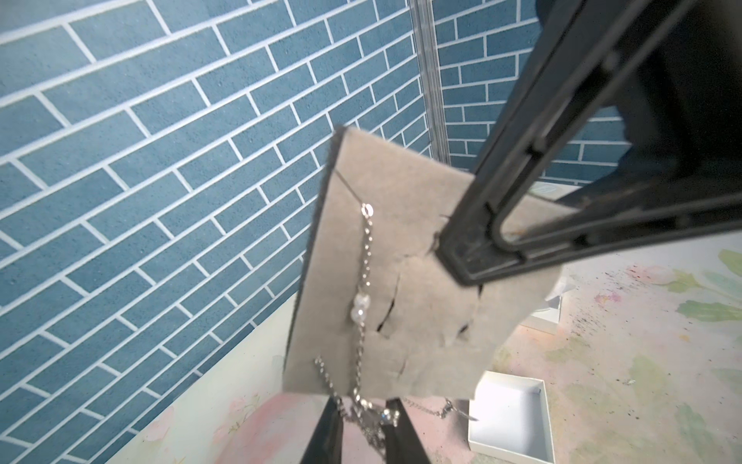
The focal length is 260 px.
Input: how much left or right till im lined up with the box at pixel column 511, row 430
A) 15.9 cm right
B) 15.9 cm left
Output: A
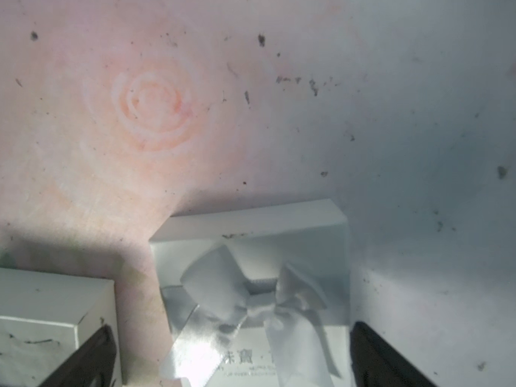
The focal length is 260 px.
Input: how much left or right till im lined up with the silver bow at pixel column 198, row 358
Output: 1.1 cm left
